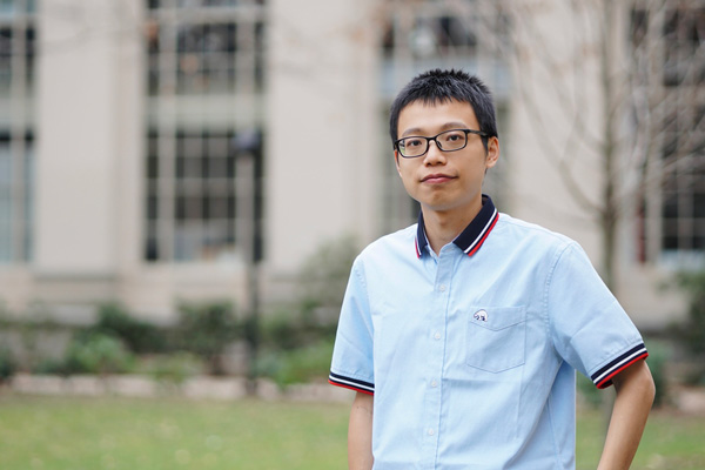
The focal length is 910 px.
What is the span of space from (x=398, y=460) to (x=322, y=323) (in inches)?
507

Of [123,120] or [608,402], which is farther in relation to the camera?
[123,120]

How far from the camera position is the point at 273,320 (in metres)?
14.8

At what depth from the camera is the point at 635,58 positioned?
22.4 feet

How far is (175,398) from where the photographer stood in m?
11.7

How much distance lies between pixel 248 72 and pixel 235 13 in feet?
3.47

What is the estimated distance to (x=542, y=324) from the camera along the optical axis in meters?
2.04

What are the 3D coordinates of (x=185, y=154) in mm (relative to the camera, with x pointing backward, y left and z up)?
(-16844, 3090, 1485)

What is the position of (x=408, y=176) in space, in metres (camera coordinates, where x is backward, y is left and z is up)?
(-2.19, -0.13, 0.14)

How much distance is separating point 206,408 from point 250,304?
211cm

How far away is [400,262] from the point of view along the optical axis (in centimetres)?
226

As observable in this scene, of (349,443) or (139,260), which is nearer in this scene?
(349,443)

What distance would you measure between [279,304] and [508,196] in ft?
14.2

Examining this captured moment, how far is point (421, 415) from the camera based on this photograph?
207 cm

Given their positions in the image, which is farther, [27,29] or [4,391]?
[27,29]

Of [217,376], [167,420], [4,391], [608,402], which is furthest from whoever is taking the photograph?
[217,376]

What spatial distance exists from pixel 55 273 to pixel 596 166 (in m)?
9.55

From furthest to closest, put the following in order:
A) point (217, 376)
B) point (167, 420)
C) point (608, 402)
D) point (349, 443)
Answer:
point (217, 376) > point (167, 420) > point (608, 402) > point (349, 443)

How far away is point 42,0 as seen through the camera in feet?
52.0

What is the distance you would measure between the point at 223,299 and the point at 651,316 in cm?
717

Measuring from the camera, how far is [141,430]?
9.22 m

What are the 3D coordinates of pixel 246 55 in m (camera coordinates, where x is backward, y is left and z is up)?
(-16.42, 1.91, 3.22)

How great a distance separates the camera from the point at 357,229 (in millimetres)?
15898
